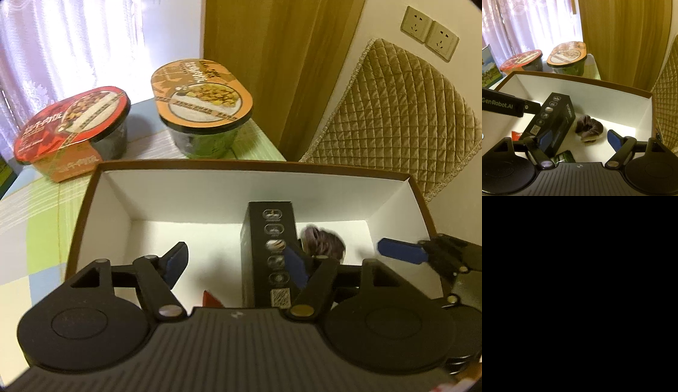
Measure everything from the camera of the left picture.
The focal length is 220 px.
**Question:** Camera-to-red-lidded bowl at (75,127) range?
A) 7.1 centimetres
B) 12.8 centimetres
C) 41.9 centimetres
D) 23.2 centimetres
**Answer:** D

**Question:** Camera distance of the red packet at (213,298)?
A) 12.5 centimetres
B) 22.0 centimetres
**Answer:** B

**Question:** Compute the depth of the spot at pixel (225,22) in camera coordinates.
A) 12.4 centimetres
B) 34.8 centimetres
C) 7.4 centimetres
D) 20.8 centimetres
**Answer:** B

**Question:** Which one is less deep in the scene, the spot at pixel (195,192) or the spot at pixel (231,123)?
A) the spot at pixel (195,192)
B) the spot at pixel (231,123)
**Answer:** A

